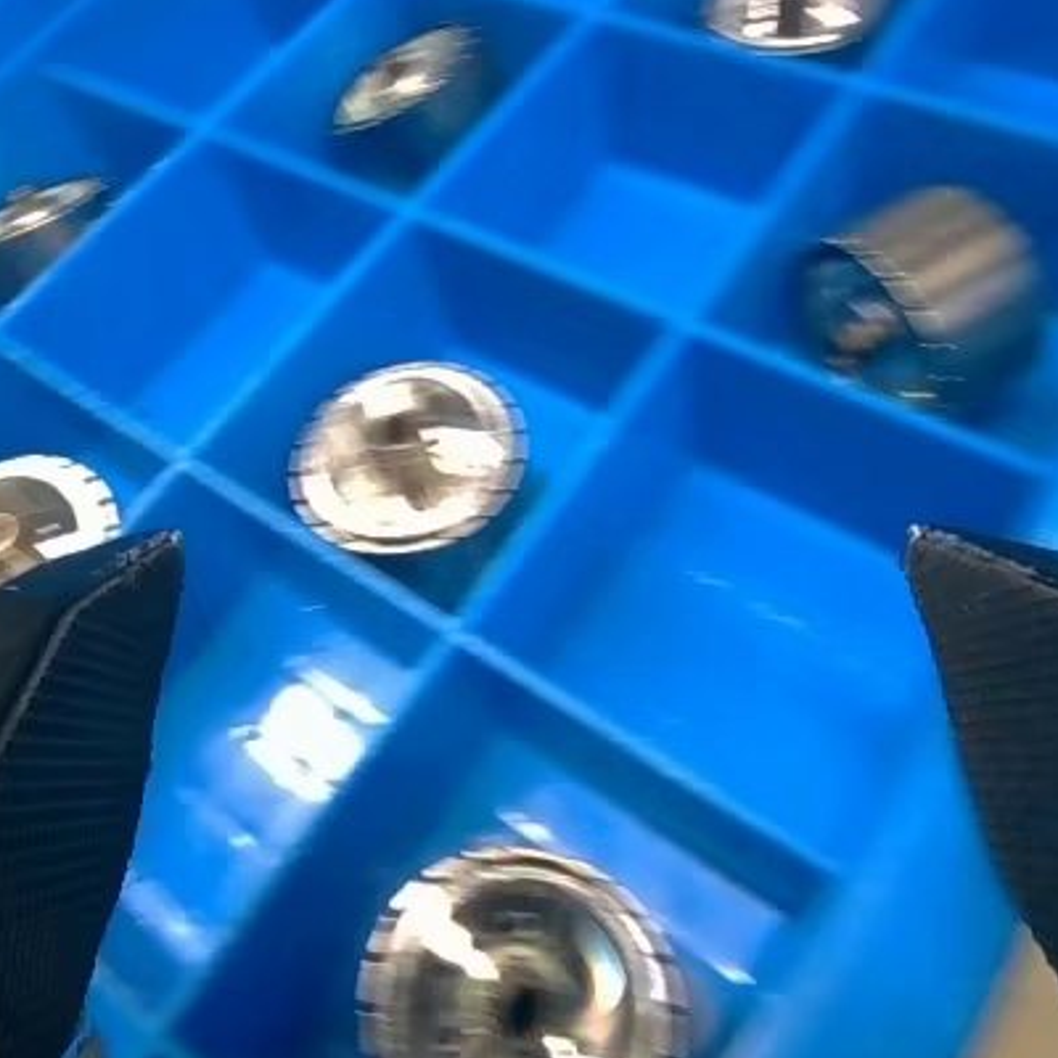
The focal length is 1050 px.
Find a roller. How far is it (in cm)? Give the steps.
Position in the image: (519, 974)
Opposite edges: (363, 962), (675, 962)
Size in the image = 675 - 363 = 312 px
Actual size: about 4.0 cm
Distance from the camera = focal length * actual size / size in the image = 1050 * 4.0 / 312 = 13.5 cm
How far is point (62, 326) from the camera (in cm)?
19.8
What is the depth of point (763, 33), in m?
0.21
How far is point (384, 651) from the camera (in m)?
0.18
